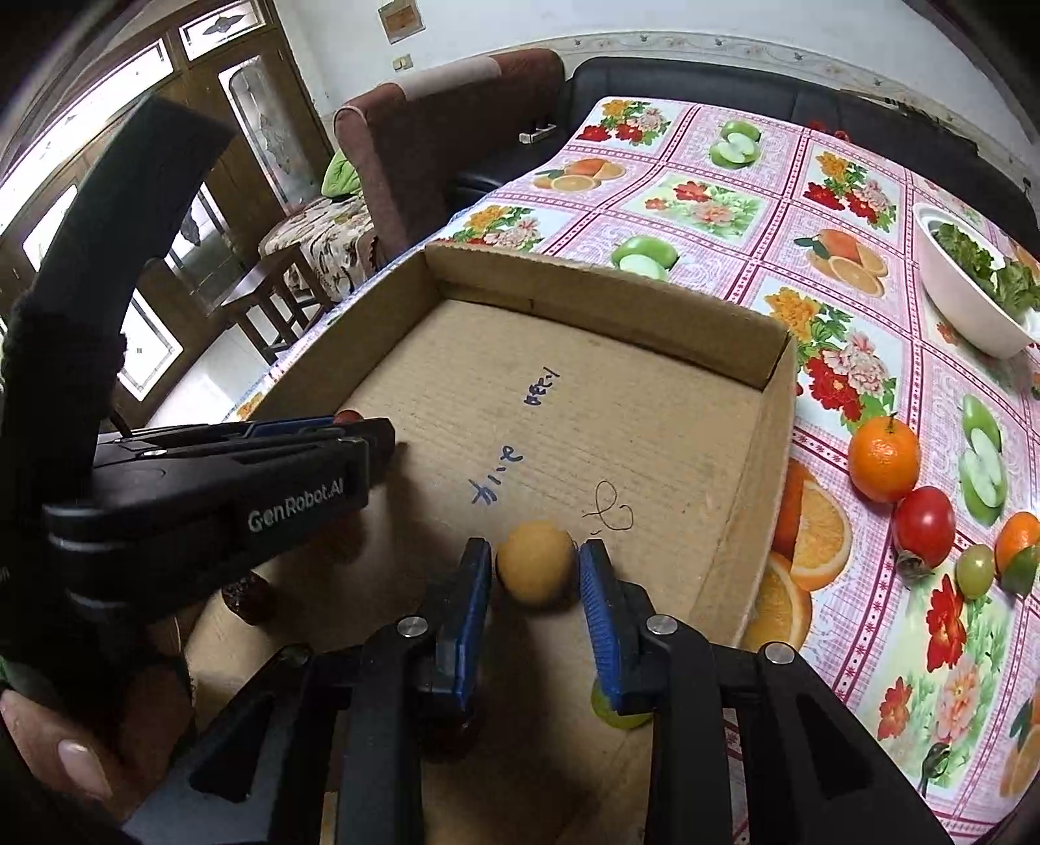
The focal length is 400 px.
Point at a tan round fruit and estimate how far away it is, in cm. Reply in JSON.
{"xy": [536, 556], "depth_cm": 11.2}
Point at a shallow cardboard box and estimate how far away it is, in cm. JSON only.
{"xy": [655, 441], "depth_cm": 15.4}
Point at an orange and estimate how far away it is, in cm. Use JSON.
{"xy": [825, 532], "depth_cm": 12.3}
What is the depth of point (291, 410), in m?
0.17
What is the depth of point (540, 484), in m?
0.15
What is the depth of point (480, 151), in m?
1.10
